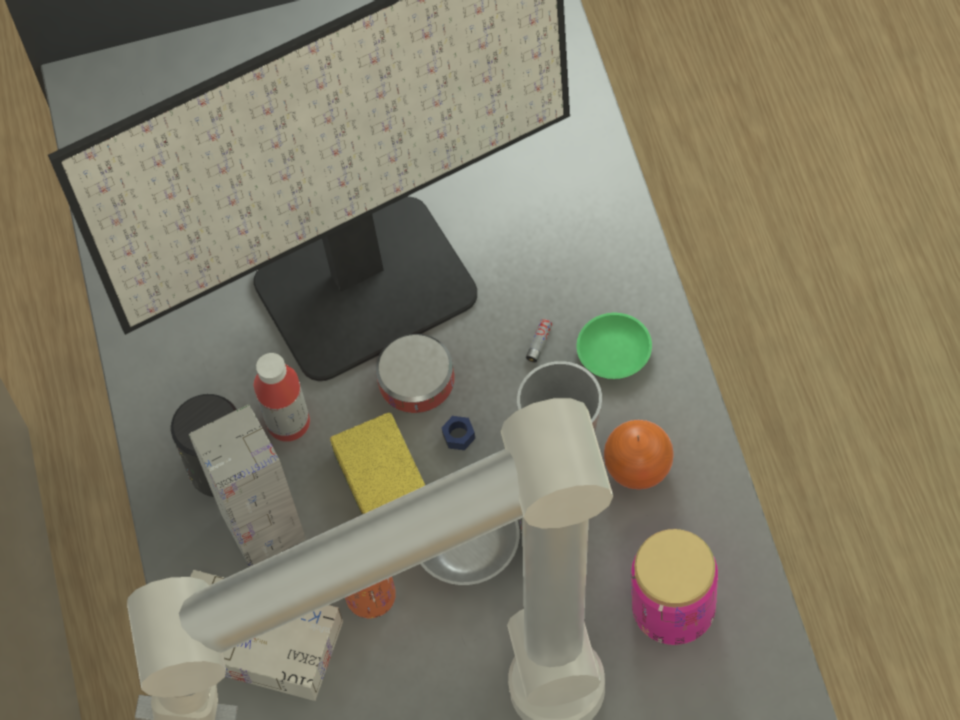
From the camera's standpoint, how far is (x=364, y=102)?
7.359 feet

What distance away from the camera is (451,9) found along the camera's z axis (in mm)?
2191

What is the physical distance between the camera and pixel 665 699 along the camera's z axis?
228.5cm

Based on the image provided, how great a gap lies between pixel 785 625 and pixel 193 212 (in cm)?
74.1

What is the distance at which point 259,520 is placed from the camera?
7.572 ft

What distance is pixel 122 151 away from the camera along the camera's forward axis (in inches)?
83.13

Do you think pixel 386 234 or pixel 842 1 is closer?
pixel 386 234

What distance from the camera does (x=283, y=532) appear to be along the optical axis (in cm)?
235.7

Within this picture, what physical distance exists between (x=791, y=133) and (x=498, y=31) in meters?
1.489

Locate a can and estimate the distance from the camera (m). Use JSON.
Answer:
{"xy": [415, 373], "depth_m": 2.445}

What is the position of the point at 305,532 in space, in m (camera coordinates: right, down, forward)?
(-0.188, 0.185, 2.402)

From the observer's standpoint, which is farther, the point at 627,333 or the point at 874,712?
the point at 874,712

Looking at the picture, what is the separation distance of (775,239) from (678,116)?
283 mm

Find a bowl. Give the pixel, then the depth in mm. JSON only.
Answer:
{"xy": [614, 345], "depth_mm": 2480}

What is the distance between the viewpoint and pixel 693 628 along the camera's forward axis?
7.469ft

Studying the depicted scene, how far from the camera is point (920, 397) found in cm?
342.1

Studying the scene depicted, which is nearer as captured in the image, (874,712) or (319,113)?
(319,113)

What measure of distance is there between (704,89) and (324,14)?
1138 millimetres

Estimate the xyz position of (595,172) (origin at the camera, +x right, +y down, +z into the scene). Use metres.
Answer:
(0.134, -0.218, 2.595)
